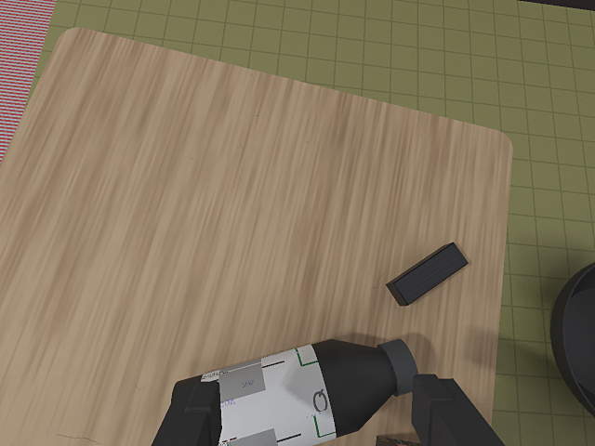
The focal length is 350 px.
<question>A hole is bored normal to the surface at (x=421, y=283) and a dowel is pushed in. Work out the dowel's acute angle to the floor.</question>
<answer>90°.</answer>
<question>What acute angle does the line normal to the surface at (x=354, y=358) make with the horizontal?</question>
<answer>43°.</answer>
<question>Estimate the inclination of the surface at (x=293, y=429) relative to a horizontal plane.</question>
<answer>21°.</answer>
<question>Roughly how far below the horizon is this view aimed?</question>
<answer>76°.</answer>
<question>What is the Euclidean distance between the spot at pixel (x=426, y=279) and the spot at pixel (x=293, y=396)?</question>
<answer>12 centimetres.</answer>
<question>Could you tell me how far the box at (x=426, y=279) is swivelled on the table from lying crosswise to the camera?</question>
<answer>32°.</answer>
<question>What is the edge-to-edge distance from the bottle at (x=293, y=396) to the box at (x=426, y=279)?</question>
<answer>2 centimetres.</answer>
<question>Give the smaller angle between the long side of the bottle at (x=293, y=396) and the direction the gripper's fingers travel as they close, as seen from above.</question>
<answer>13°.</answer>
